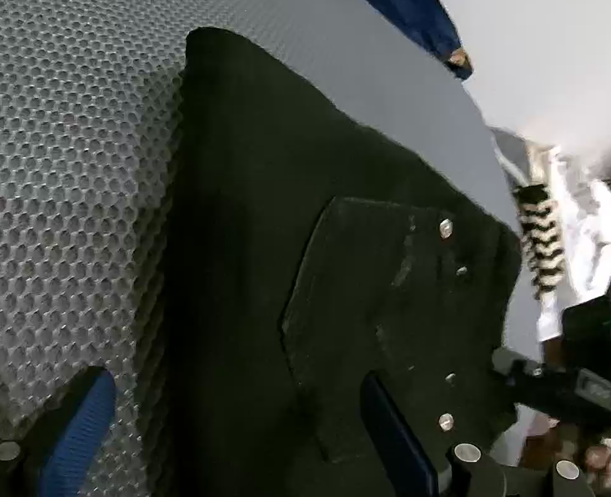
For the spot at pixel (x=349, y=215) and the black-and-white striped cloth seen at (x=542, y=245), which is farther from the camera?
Of the spot at pixel (x=349, y=215) and the black-and-white striped cloth seen at (x=542, y=245), the one farther from the camera is the black-and-white striped cloth seen at (x=542, y=245).

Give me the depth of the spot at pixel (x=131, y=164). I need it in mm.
The z-distance from the camera to the spot at pixel (x=131, y=164) is 115 millimetres.

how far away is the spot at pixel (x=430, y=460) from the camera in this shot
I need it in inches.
The estimated depth of the spot at pixel (x=430, y=460) from the camera is 2.8 inches.

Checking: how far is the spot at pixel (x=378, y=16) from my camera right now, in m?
The spot at pixel (x=378, y=16) appears at a camera distance of 0.433 metres.

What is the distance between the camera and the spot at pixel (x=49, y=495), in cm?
From the lens, the spot at pixel (x=49, y=495) is about 5.1 centimetres away.

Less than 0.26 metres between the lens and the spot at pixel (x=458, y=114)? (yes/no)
no

